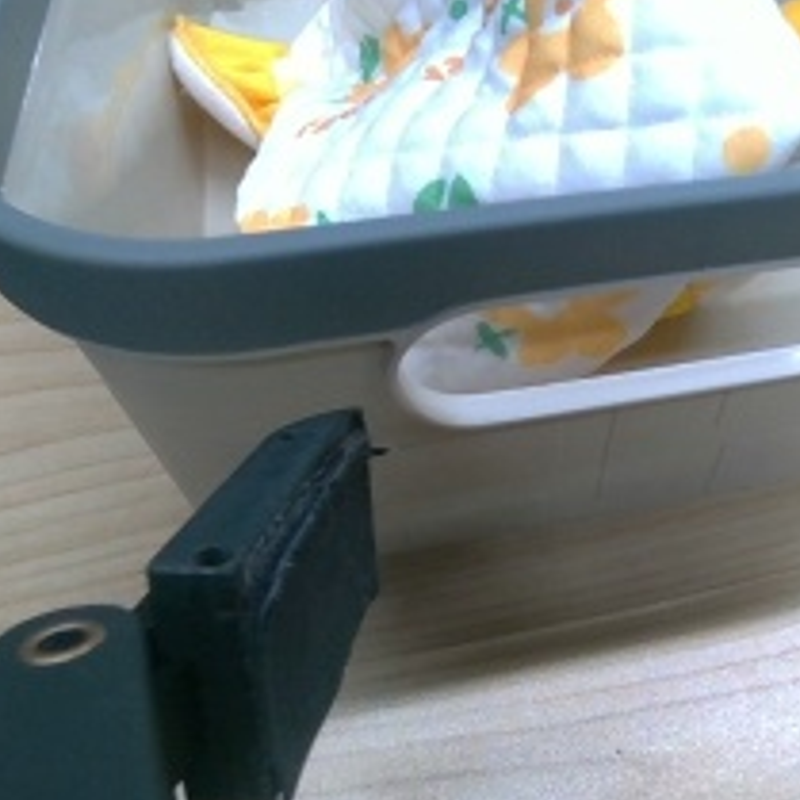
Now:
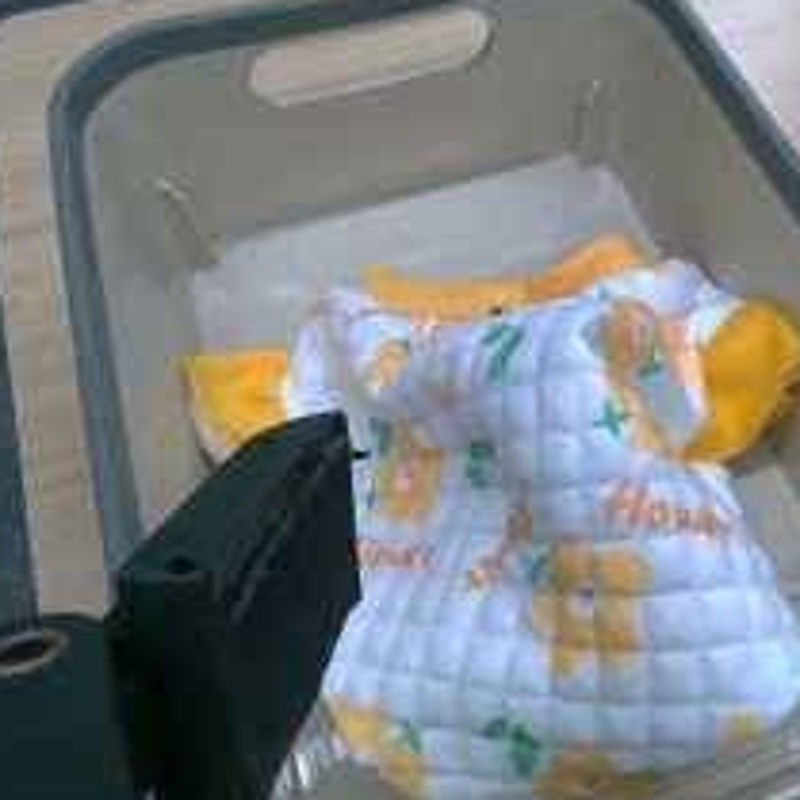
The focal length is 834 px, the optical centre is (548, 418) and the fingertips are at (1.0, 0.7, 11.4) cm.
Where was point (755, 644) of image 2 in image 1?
[768, 40]
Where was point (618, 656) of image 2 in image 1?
[593, 64]
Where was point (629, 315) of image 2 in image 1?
out of view
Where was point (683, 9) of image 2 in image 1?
out of view
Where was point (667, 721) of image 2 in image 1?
[650, 145]
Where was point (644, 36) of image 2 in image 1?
out of view
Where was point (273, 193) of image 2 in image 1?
out of view
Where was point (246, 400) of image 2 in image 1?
[237, 68]
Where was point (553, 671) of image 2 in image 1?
[511, 111]
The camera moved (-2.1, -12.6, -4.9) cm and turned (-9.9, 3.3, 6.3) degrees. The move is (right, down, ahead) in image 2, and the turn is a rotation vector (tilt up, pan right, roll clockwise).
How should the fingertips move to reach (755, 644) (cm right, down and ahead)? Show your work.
In image 1: (768, 40)
Lens distortion: small
With the camera's turn undone = (768, 40) rotated by (9.9, -3.3, -6.3) degrees = (683, -166)
Shift in y = -166 - 644 = -810 px
Pixels from centre = -166 - 418 = -584 px
Depth = (focal length * move down - pixels from centre * move ahead) / shift = (834 * (-12.6) - (-584) * (-4.9)) / (-810) = (-10508.4 - 2861.6) / (-810) = -13370 / (-810) = 16.5 cm
Right of the camera = (x - centre x) * depth / focal length = (755 - 548) * 16.5 / 834 = 4.1 cm
Down from the camera = (y - centre y) * depth / focal length = (644 - 418) * 16.5 / 834 = 4.5 cm
Offset = (right, down, depth) - fingertips = (4.1, 4.5, 16.5) - (1.0, 0.7, 11.4) = (3.1, 3.8, 5.1) cm
Would the fingertips close on that exact spot? no
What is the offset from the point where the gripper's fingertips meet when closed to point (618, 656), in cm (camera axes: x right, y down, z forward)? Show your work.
In image 1: (593, 64)
Lens distortion: small
With the camera's turn undone = (593, 64) rotated by (9.9, -3.3, -6.3) degrees = (496, -122)
Shift in y = -122 - 656 = -778 px
Pixels from centre = -122 - 418 = -540 px
Depth = (focal length * move down - pixels from centre * move ahead) / shift = (834 * (-12.6) - (-540) * (-4.9)) / (-778) = (-10508.4 - 2646) / (-778) = -13154.4 / (-778) = 16.9 cm
Right of the camera = (x - centre x) * depth / focal length = (618 - 548) * 16.9 / 834 = 1.4 cm
Down from the camera = (y - centre y) * depth / focal length = (656 - 418) * 16.9 / 834 = 4.8 cm
Offset = (right, down, depth) - fingertips = (1.4, 4.8, 16.9) - (1.0, 0.7, 11.4) = (0.4, 4.1, 5.5) cm
Would the fingertips close on that exact spot? no
